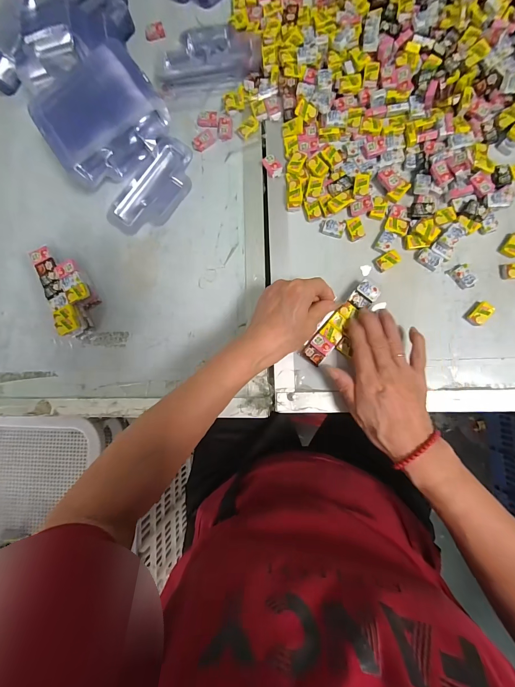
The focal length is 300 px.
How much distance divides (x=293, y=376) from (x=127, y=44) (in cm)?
52.1

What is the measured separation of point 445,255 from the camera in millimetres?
352

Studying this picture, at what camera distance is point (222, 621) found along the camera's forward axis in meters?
0.190

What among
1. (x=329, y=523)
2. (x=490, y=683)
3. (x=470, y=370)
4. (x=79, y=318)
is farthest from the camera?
(x=79, y=318)

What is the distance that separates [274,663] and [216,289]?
13.40 inches

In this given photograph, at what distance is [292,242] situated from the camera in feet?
1.248

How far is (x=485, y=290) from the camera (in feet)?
1.147

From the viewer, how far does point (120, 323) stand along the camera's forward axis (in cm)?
40.5

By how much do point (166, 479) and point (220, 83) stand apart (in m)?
0.496

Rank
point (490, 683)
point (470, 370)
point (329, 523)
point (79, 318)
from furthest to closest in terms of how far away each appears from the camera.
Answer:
point (79, 318) → point (470, 370) → point (329, 523) → point (490, 683)

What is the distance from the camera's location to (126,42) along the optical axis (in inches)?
16.84

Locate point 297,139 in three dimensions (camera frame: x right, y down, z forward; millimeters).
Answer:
(51, -260, 382)

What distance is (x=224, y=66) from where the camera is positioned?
40.7cm

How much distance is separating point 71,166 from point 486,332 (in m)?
0.523

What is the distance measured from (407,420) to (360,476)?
12.3cm

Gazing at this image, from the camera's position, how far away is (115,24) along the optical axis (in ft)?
1.321

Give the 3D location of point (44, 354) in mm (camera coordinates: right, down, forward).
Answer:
(-293, 15, 413)

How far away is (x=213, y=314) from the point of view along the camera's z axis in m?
0.388

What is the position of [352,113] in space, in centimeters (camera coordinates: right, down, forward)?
(11.7, -28.2, 36.8)

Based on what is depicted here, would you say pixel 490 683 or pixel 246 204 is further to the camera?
pixel 246 204

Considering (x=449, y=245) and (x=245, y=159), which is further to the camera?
(x=245, y=159)

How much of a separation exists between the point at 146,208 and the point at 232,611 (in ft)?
1.425

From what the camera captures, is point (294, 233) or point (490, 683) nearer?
point (490, 683)
